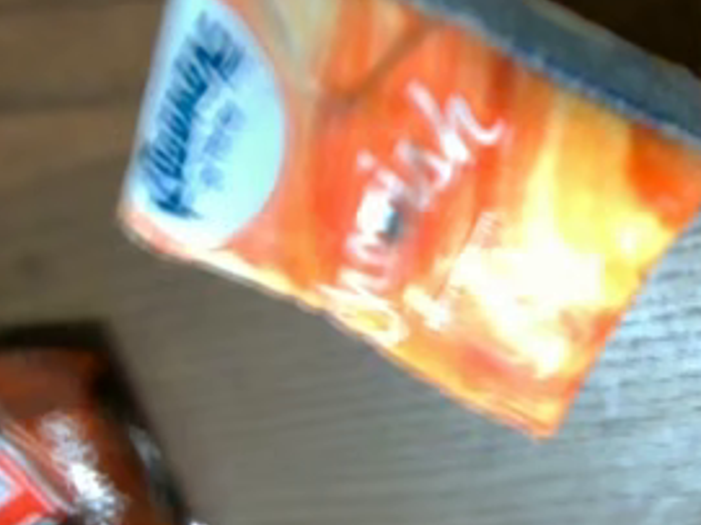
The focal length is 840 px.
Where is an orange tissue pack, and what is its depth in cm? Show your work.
Position in the image: (428, 187)
Edge pixels: (160, 28), (650, 269)
Span in pixels = sqrt((650 - 160)**2 + (269 - 28)**2) = 546 px
True span ~ 6.3 cm
Distance = focal length * true span / span in pixels = 840 * 6.3 / 546 = 9.7 cm
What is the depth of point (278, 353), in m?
0.163
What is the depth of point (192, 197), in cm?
10.4
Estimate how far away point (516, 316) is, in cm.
9.8
